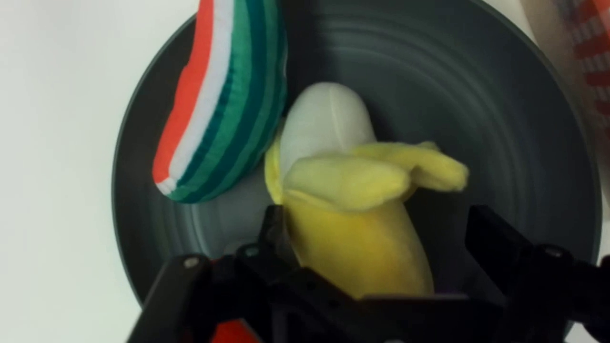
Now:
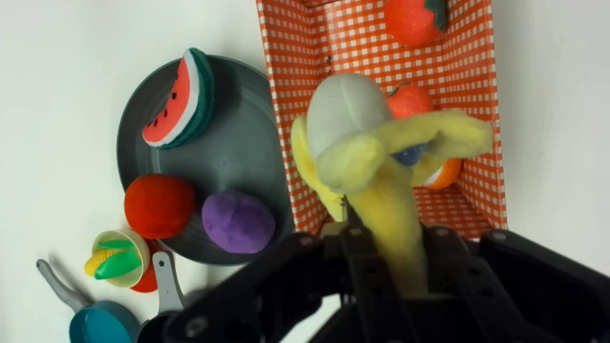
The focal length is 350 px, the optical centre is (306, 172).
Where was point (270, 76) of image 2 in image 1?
out of view
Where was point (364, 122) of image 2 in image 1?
moved
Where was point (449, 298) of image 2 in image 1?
on the gripper
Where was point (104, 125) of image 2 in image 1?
[97, 202]
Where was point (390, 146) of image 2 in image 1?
moved
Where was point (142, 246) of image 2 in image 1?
out of view
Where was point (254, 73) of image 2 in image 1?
out of view
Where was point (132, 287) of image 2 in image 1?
out of view
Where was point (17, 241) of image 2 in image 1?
out of view
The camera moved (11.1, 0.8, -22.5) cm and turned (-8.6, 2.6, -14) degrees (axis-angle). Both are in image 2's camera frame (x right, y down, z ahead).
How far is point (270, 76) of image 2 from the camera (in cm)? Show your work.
Match in image 1: out of view, so can't triangulate
Depth ~ 30.8 cm
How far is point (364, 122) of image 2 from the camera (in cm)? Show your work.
Match in image 1: it moved, so can't triangulate
Depth ~ 15.6 cm
